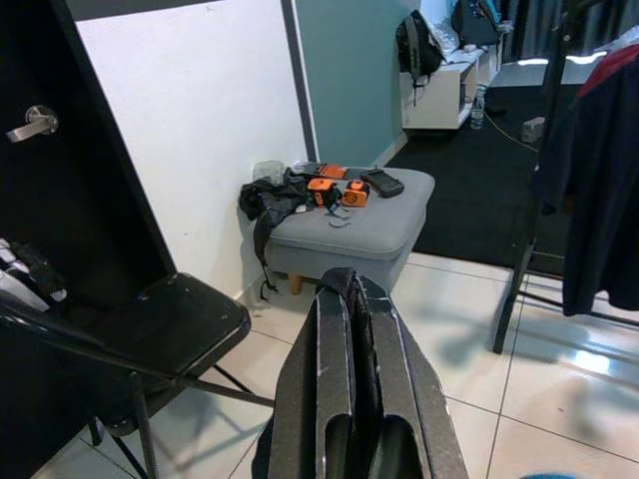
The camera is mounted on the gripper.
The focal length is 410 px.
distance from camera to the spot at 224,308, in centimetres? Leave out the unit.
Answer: 94.6
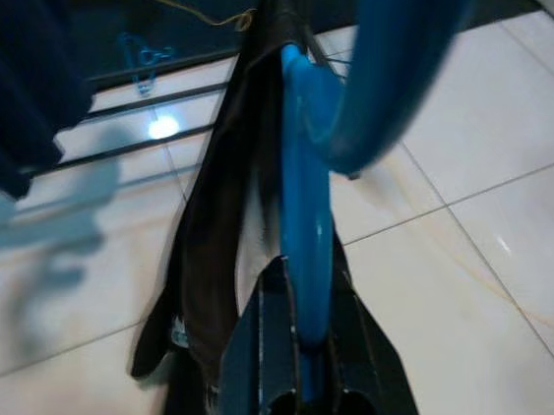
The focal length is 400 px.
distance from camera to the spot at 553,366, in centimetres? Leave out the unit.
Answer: 80.1
